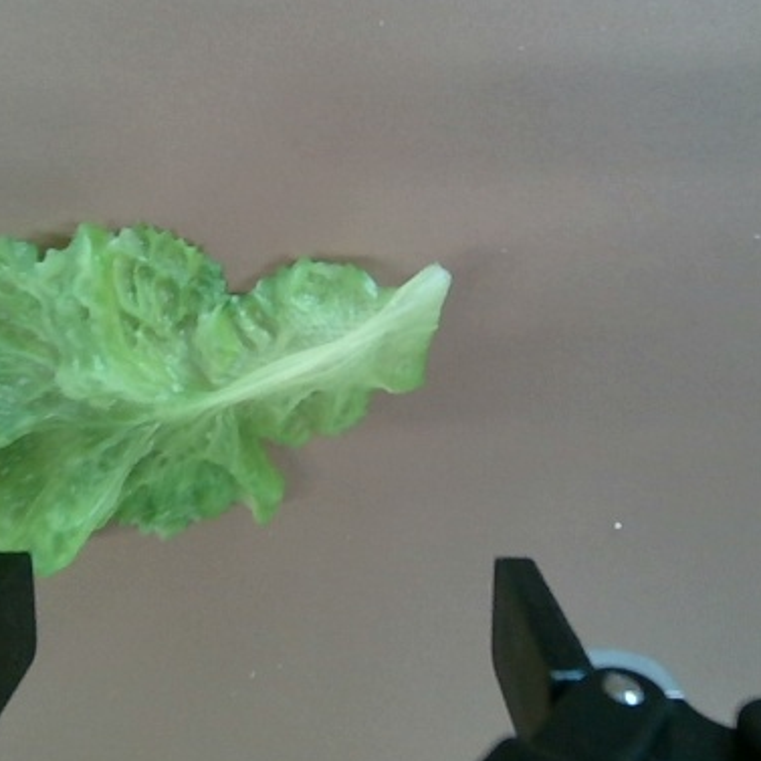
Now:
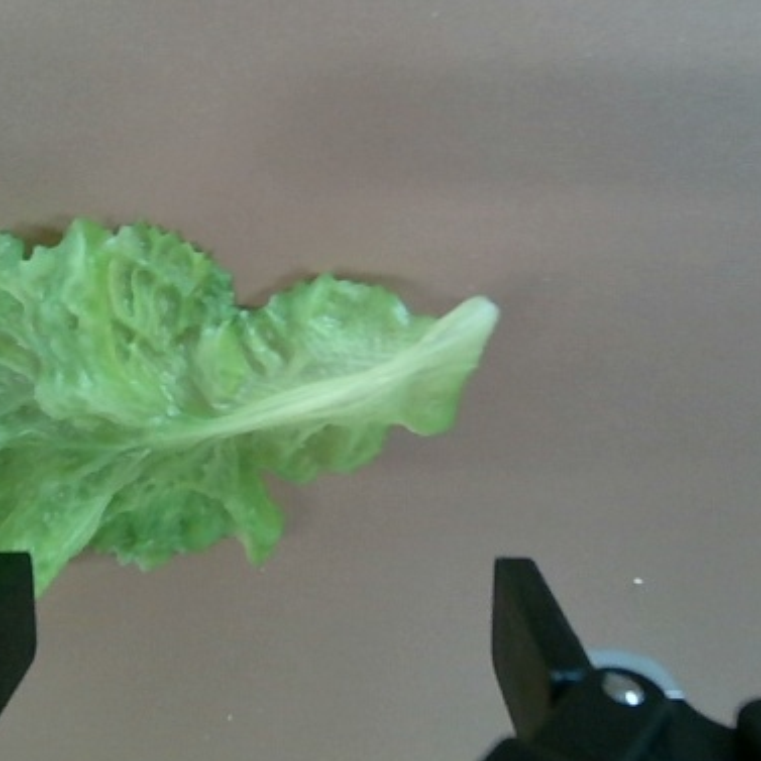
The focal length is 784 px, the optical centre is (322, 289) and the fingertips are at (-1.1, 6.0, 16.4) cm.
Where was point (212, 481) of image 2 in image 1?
[216, 447]
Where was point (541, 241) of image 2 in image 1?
[494, 216]
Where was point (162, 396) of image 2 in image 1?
[167, 376]
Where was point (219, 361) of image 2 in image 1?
[214, 340]
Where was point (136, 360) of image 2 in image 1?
[142, 345]
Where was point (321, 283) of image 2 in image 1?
[300, 266]
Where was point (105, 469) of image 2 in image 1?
[122, 443]
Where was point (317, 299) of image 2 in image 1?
[297, 280]
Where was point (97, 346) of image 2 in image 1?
[107, 333]
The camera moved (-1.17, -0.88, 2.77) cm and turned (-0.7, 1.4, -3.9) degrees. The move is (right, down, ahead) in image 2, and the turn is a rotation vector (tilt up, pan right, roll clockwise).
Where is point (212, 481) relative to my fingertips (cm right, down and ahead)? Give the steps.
Match in image 1: (216, 447)
Lens distortion: small
Corrected for the turn = (216, 447) rotated by (0.7, -1.4, 3.9) degrees = (186, 429)
Disparity in y = 429 − 481 = -52 px
Pixels from centre = 429 − 289 = 140 px
Depth = (focal length × move down − pixels from centre × move ahead) ÷ disparity = (784 × (-0.88) − 140 × 2.77) ÷ (-52) = (-689.92 − 387.8) ÷ (-52) = -1077.72 ÷ (-52) = 20.7 cm
Right of the camera = (x − centre x) × depth ÷ focal length = (212 − 322) × 20.7 ÷ 784 = -2.9 cm
Down from the camera = (y − centre y) × depth ÷ focal length = (481 − 289) × 20.7 ÷ 784 = 5.1 cm
Offset = (right, down, depth) − fingertips = (-2.9, 5.1, 20.7) − (-1.1, 6.0, 16.4) = (-1.8, -0.9, 4.3) cm
Is that point where the fingertips would close? no
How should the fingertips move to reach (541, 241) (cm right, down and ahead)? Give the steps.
Match in image 1: (494, 216)
Lens distortion: small
Corrected for the turn = (494, 216) rotated by (0.7, -1.4, 3.9) degrees = (479, 218)
Disparity in x = 479 − 541 = -62 px
Pixels from centre = 479 − 322 = 157 px
Depth = (focal length × move right − pixels from centre × move ahead) ÷ disparity = (784 × (-1.17) − 157 × 2.77) ÷ (-62) = (-917.28 − 434.89) ÷ (-62) = -1352.17 ÷ (-62) = 21.8 cm
Right of the camera = (x − centre x) × depth ÷ focal length = (541 − 322) × 21.8 ÷ 784 = 6.1 cm
Down from the camera = (y − centre y) × depth ÷ focal length = (241 − 289) × 21.8 ÷ 784 = -1.3 cm
Offset = (right, down, depth) − fingertips = (6.1, -1.3, 21.8) − (-1.1, 6.0, 16.4) = (7.2, -7.3, 5.4) cm
Is that point where the fingertips would close? no
